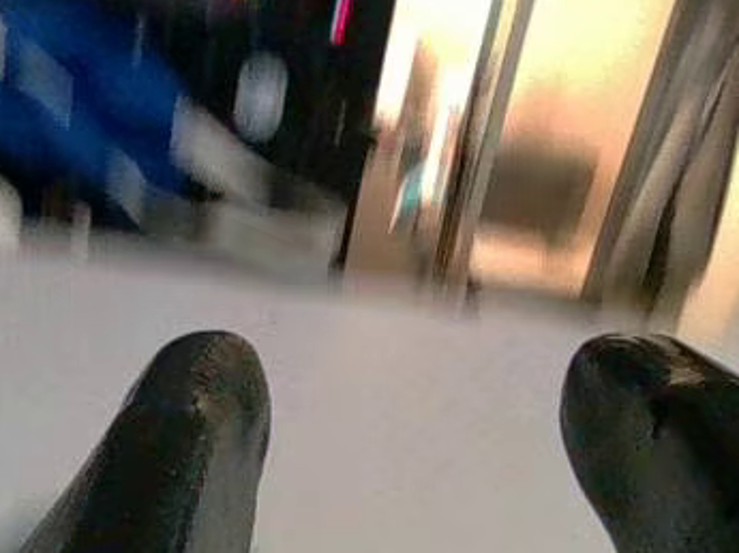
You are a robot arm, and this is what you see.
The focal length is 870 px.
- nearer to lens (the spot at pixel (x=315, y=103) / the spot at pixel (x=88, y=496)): The spot at pixel (x=88, y=496)
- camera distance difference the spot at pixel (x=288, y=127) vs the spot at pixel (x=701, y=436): 31 inches
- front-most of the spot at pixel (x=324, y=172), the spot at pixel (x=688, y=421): The spot at pixel (x=688, y=421)
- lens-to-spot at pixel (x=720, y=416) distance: 3 inches
